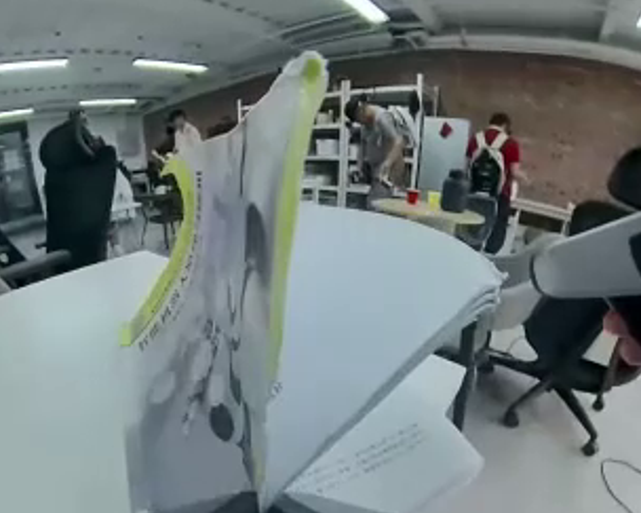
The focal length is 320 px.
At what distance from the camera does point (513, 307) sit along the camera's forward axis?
0.841 meters

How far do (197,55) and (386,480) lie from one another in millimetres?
5602

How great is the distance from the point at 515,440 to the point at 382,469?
1.326 m

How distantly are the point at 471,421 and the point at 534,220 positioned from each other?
333.5 cm

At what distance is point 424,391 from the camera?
0.228 metres

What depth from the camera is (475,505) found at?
31.16 inches

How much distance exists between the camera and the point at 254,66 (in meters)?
4.782

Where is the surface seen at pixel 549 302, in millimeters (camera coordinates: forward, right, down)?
(1071, 831, 125)

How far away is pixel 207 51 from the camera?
4.339 m

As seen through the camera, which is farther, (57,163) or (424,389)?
(57,163)

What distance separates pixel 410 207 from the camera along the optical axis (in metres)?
1.692

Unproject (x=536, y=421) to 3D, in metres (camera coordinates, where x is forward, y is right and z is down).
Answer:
(1.172, 0.973, 0.641)

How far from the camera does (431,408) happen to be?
19.7 centimetres

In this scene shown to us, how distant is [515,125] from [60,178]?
14.311ft

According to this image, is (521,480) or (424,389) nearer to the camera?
(424,389)

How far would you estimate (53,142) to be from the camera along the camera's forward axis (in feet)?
2.911

